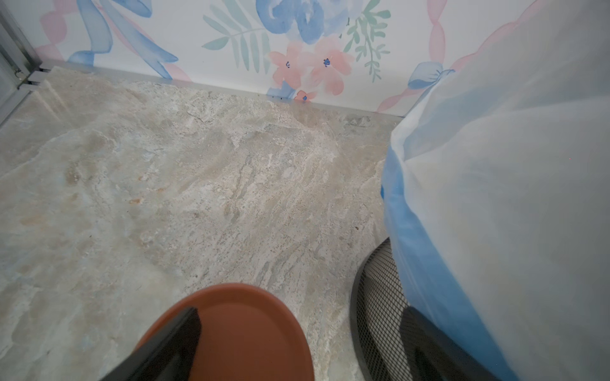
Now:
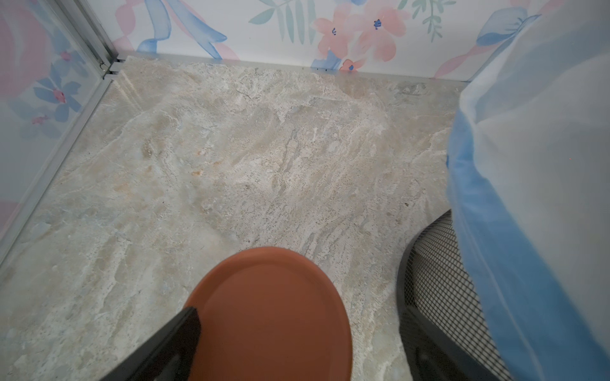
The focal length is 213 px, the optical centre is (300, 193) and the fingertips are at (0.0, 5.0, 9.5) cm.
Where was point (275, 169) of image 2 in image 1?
[228, 195]
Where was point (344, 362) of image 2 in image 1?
out of view
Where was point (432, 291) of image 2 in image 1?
[382, 312]
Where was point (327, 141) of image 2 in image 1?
[282, 167]
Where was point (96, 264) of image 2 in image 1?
out of view
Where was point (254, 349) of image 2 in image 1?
out of view
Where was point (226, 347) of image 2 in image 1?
out of view
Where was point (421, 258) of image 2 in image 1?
[370, 281]
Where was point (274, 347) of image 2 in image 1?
out of view
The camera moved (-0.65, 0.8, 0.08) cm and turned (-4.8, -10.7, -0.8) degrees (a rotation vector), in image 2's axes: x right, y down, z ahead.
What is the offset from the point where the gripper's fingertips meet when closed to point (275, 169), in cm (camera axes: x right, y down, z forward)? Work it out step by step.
Same point in image 1: (228, 195)
Lens distortion: small
With the camera's turn undone = (228, 195) rotated by (4.8, 10.7, 0.8) degrees = (270, 177)
Shift in y = 177 - 169 = 8 px, too small to triangulate
Estimated depth ≈ 26.7 cm
Right of the camera = (x - centre x) × depth / focal length = (275 - 300) × 26.7 / 213 = -3.1 cm
Down from the camera = (y - centre y) × depth / focal length = (169 - 193) × 26.7 / 213 = -3.0 cm
Offset = (right, down, depth) - fingertips = (-3.1, -3.0, 26.7) - (0.0, 5.0, 9.5) = (-3.1, -8.0, 17.2) cm
Between the fingers? no
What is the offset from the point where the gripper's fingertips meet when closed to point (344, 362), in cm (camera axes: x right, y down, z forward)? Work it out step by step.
Same point in image 1: out of view, so can't triangulate
Estimated depth ≈ 7.5 cm
Right of the camera ≈ 1.6 cm
Down from the camera ≈ 5.6 cm
Offset = (right, down, depth) - fingertips = (1.6, 5.6, 7.5) - (0.0, 5.0, 9.5) = (1.6, 0.6, -2.0) cm
Between the fingers? yes
